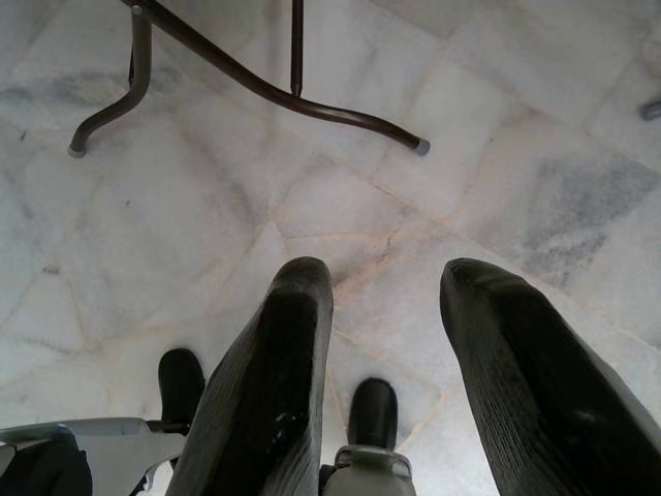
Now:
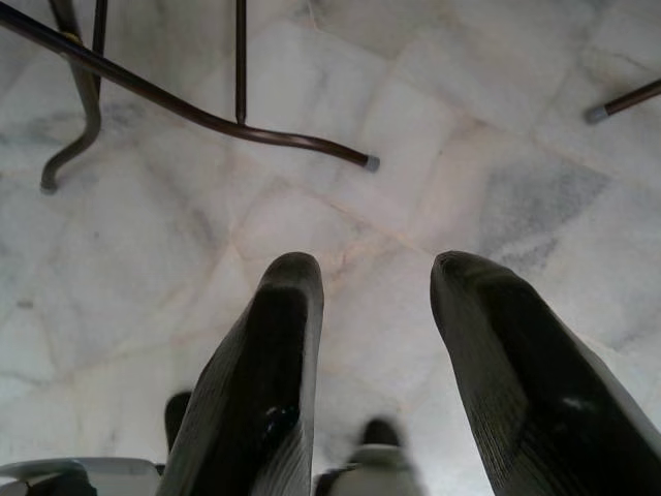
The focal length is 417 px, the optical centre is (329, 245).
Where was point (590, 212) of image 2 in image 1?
[640, 210]
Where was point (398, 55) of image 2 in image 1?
[450, 35]
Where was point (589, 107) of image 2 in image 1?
[645, 103]
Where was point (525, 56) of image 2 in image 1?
[581, 45]
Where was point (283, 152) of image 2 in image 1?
[328, 128]
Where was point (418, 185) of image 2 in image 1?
[468, 172]
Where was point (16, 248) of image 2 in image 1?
[41, 211]
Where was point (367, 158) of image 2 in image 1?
[418, 141]
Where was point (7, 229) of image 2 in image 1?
[32, 191]
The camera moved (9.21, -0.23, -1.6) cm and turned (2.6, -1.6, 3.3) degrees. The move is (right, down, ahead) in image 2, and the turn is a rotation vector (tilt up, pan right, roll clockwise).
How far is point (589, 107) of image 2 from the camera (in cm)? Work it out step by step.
Same point in image 1: (645, 103)
Lens distortion: small
Without the rotation = (645, 103) rotated by (-2.6, 1.6, -3.3) degrees = (650, 103)
Parallax in x = 650 - 589 = 61 px
Pixels from centre = 650 - 329 = 321 px
Depth = (focal length * move right - pixels from centre * move ahead) / parallax = (417 * 9.21 - 321 * (-1.6)) / 61 = (3840.57 - (-513.6)) / 61 = 4354.17 / 61 = 71.4 cm
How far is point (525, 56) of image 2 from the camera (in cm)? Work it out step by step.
Same point in image 1: (581, 45)
Lens distortion: small
Without the rotation = (581, 45) rotated by (-2.6, 1.6, -3.3) degrees = (580, 50)
Parallax in x = 580 - 525 = 55 px
Pixels from centre = 580 - 329 = 251 px
Depth = (focal length * move right - pixels from centre * move ahead) / parallax = (417 * 9.21 - 251 * (-1.6)) / 55 = (3840.57 - (-401.6)) / 55 = 4242.17 / 55 = 77.1 cm
